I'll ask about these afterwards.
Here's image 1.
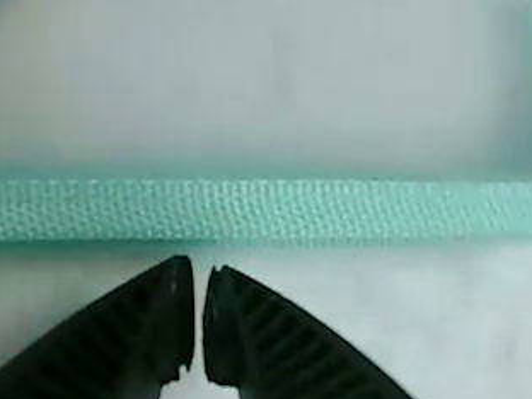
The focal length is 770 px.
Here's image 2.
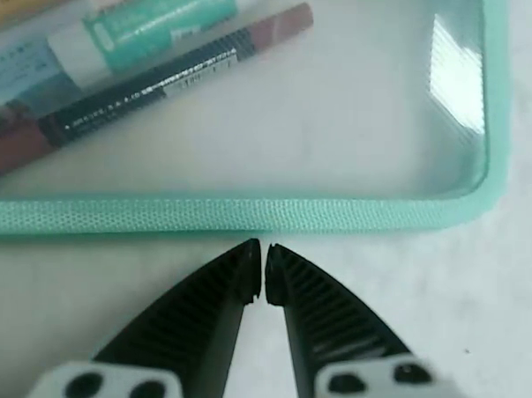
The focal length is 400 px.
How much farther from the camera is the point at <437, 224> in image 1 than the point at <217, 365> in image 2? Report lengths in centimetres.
5.5 centimetres
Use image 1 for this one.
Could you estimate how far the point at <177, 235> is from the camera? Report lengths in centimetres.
13.6 centimetres
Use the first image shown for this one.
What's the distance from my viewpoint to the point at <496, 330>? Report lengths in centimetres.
15.6 centimetres
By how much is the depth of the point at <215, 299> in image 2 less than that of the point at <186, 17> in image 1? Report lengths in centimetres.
4.6 centimetres
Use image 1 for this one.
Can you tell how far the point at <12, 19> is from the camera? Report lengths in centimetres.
14.4 centimetres
